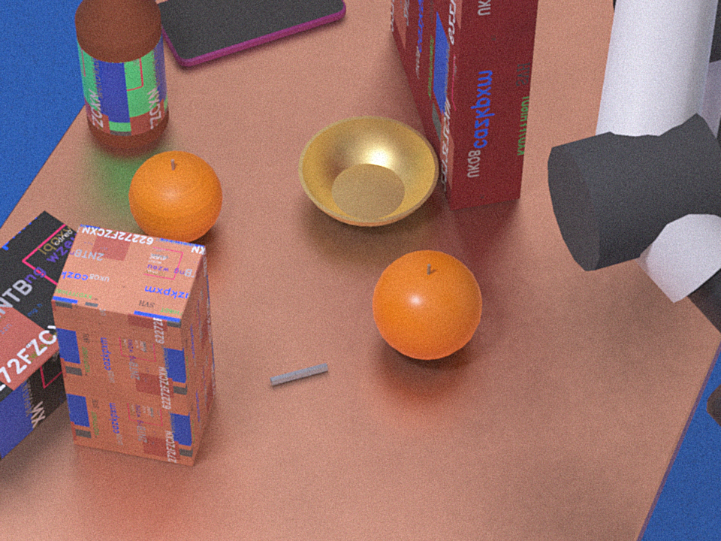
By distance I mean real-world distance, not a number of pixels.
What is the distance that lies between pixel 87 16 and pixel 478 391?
1.345 ft

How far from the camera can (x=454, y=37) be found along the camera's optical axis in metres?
1.71

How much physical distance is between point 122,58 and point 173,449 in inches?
12.41

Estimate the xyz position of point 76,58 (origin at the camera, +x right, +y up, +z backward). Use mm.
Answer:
(-351, 261, -2925)

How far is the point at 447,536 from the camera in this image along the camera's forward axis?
5.448ft

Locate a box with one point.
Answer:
(136, 343)

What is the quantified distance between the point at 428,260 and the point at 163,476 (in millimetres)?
247

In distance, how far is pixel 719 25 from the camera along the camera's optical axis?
170.4 cm

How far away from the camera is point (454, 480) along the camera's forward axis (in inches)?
66.52

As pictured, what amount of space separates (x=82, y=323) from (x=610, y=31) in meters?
0.59

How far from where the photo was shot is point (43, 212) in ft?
5.77

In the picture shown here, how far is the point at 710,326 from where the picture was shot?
1776 mm

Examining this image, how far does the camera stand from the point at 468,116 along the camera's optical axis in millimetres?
1760

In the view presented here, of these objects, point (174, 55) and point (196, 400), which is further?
point (174, 55)

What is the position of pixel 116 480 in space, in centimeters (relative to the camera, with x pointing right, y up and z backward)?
(-17.4, -15.0, -168.8)

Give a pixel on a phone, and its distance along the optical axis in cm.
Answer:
[237, 24], 195.5 cm

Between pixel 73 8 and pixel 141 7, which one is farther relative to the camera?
pixel 73 8

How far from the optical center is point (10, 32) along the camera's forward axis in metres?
2.95
